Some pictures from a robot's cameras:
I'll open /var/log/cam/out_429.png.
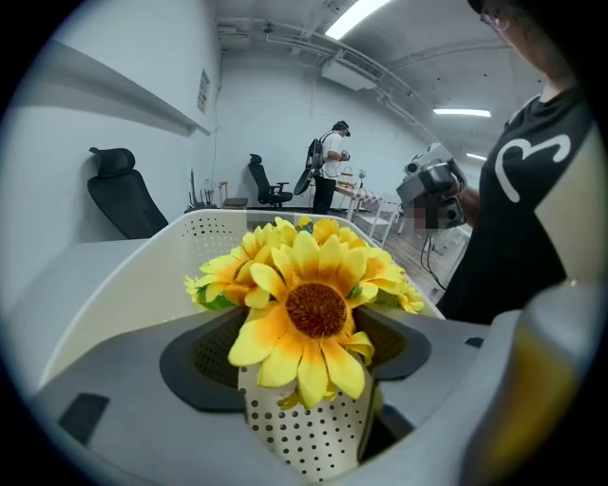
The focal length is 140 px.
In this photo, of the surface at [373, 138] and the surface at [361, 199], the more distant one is the surface at [373, 138].
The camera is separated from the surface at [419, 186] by 0.14 m.
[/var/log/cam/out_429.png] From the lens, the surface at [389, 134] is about 2.81 m away.
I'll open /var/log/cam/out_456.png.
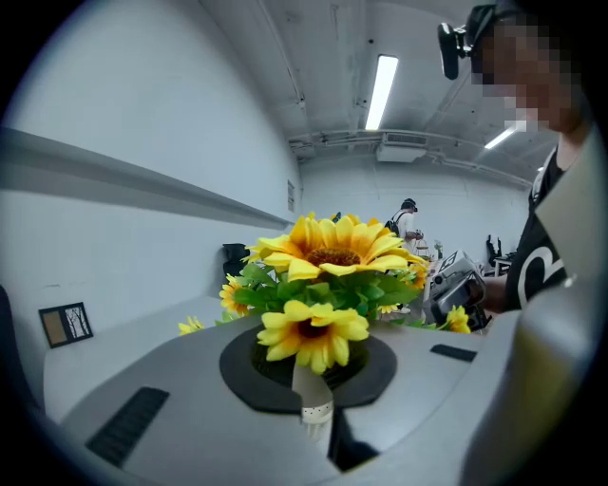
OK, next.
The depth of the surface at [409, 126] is 2.00 m.
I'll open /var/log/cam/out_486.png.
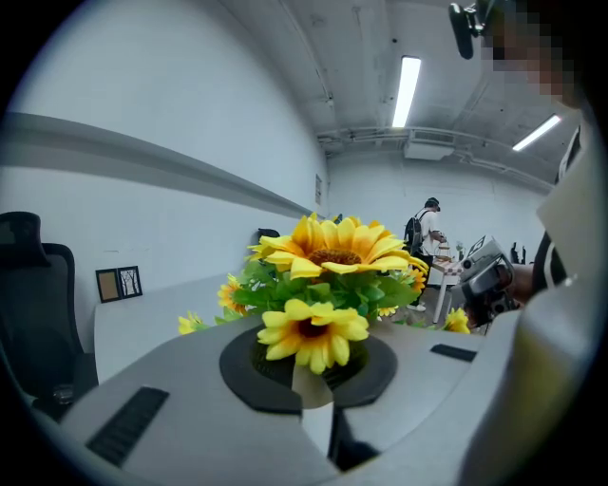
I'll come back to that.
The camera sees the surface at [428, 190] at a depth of 2.35 m.
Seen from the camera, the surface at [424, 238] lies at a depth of 1.59 m.
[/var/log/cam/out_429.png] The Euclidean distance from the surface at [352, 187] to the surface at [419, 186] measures 2.25 m.
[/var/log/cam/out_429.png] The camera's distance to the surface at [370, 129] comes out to 2.63 m.
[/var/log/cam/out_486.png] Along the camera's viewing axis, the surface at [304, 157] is 1.93 m out.
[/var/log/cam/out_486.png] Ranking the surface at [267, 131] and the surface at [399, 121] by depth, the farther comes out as the surface at [399, 121].
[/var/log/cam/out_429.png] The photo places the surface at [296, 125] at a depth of 2.22 m.
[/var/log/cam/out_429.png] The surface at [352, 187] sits 2.15 m from the camera.
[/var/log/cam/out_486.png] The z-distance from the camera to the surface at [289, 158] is 1.54 m.
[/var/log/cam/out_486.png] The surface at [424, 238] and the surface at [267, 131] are 2.26 m apart.
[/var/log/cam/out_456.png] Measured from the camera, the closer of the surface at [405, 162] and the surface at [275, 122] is the surface at [275, 122].
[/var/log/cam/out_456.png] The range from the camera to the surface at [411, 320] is 1.51 m.
